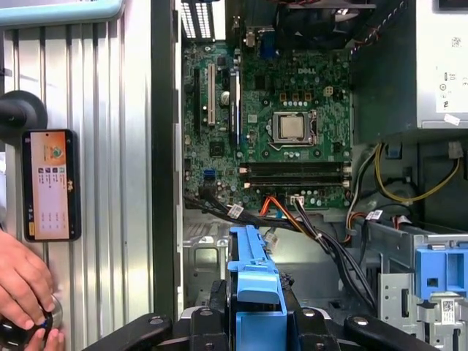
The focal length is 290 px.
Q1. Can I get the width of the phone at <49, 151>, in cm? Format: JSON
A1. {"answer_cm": 8.1}

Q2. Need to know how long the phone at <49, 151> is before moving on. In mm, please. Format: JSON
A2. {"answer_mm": 164}

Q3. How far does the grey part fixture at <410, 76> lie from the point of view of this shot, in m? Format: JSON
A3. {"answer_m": 0.292}

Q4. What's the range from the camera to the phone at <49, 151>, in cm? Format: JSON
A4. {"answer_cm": 42.2}

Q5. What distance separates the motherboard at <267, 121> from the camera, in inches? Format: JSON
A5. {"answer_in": 16.6}

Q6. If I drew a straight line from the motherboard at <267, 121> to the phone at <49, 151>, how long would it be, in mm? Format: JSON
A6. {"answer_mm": 324}

